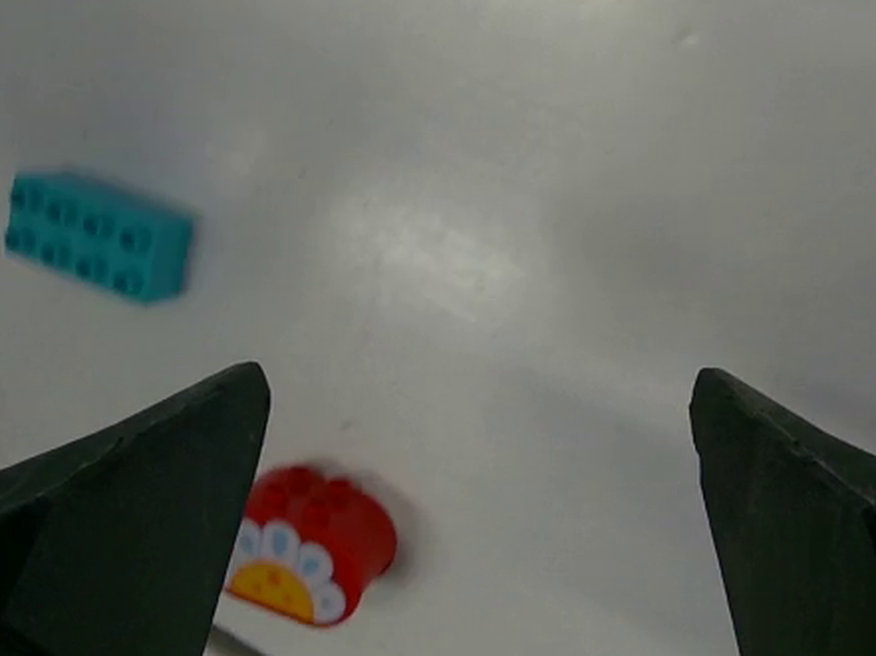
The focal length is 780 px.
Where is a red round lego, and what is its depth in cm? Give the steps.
Position in the image: (314, 539)
Opposite edges: (292, 616), (338, 477)
Size in pixels = sqrt((338 - 292)^2 + (616 - 477)^2) = 146 px
Actual size ≈ 5.0 cm
Distance from the camera = focal length * actual size / size in pixels = 780 * 5.0 / 146 = 26.7 cm
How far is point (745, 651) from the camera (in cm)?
11.6
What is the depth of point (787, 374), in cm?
24.4
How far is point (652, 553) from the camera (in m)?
0.266
